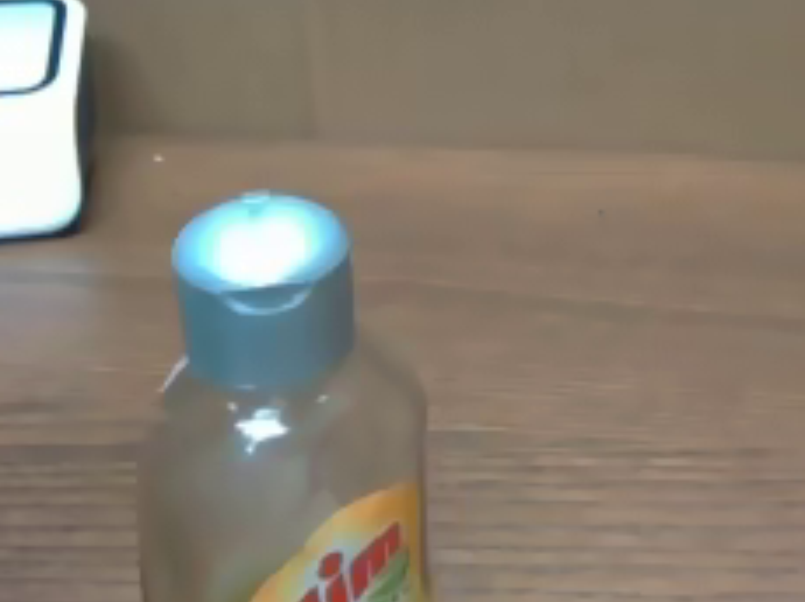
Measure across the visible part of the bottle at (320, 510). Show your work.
Real size: about 5.3 cm
Opposite edges: (142, 519), (421, 505)
Size in pixels = sqrt((421 - 142)^2 + (519 - 505)^2) = 279 px
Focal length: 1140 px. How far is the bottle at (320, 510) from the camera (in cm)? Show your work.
Depth = focal length * real size / size in pixels = 1140 * 5.3 / 279 = 21.7 cm
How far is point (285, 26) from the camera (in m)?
0.624
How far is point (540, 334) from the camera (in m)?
0.467
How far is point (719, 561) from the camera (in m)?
0.352
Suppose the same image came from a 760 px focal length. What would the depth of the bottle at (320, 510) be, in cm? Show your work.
Depth = focal length * real size / size in pixels = 760 * 5.3 / 279 = 14.4 cm
